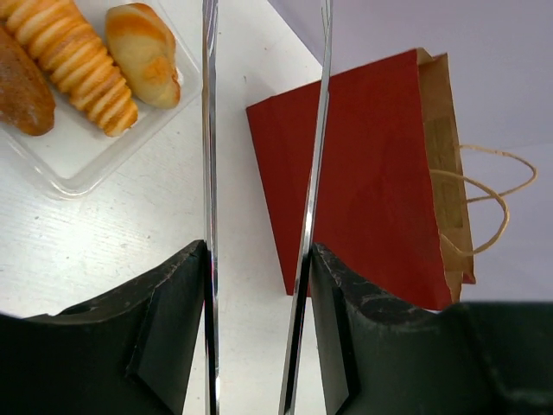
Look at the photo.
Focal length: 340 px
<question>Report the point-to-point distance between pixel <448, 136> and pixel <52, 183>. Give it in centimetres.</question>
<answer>47.2 centimetres</answer>
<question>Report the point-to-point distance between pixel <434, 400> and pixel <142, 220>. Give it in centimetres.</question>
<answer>39.1 centimetres</answer>
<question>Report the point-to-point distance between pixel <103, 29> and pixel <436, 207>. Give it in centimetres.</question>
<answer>46.9 centimetres</answer>
